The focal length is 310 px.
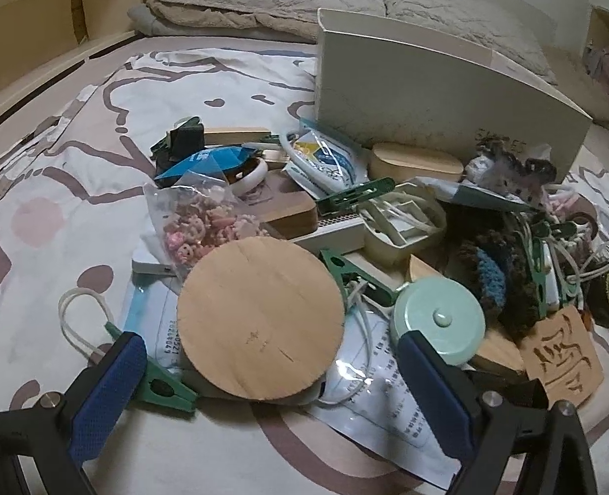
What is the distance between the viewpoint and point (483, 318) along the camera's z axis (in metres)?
0.130

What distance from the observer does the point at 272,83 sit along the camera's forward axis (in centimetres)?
38.8

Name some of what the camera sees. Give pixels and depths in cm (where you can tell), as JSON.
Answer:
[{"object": "green clip", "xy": [164, 387], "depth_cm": 10.4}, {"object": "round wooden disc", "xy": [261, 318], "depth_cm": 11.1}, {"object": "mint round tin", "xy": [439, 323], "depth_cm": 12.9}, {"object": "wooden shelf", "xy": [25, 23]}, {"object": "white open box", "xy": [437, 87], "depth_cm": 20.5}]

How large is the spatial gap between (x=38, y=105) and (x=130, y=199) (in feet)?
1.415

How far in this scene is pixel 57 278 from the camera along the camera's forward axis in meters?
0.130

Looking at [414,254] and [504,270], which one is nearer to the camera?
[504,270]

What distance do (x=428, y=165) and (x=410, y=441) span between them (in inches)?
7.87

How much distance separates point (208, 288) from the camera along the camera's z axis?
0.368 feet

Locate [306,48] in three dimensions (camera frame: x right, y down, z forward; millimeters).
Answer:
(18, -495, 644)

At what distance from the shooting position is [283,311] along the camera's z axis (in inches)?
4.52

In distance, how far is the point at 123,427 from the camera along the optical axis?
92 mm

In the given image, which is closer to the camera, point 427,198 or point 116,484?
point 116,484

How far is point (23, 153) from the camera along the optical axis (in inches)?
7.99

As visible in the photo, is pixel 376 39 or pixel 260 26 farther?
pixel 260 26

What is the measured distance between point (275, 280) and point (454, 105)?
0.702 feet

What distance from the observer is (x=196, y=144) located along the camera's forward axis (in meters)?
0.210

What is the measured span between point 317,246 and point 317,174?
0.167ft

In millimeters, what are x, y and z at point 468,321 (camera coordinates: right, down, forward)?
(80, 35, 129)
